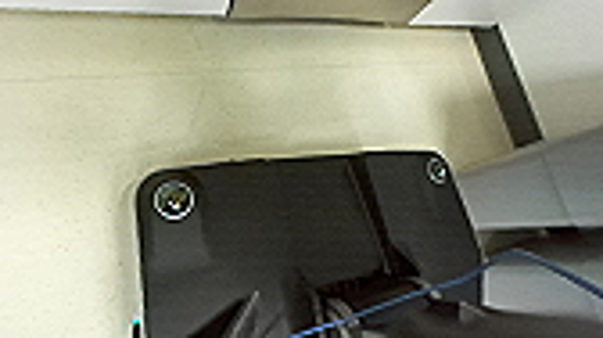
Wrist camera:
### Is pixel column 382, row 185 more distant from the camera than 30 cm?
Yes.

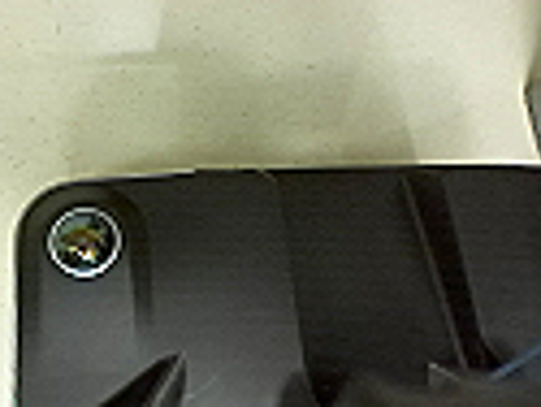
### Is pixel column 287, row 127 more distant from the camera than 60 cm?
Yes.

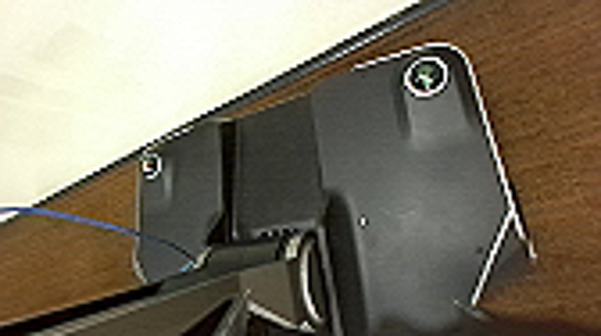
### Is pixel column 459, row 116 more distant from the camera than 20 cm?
Yes.

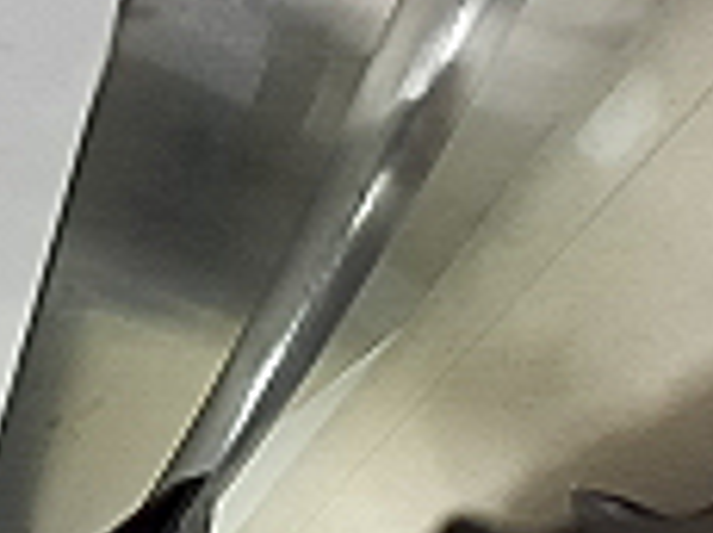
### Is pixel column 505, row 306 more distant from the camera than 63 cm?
Yes.

